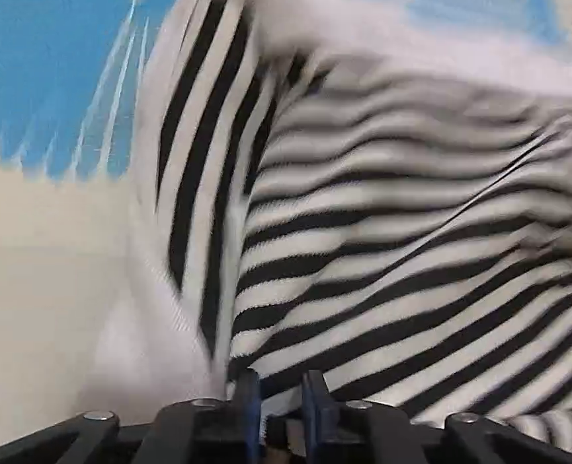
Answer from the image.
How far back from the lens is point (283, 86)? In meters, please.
0.243 m
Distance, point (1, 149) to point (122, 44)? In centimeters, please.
8.2 cm
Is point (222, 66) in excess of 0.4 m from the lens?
No
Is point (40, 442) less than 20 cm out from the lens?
Yes
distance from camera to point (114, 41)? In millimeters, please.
229 mm
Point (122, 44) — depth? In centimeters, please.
22.9 cm
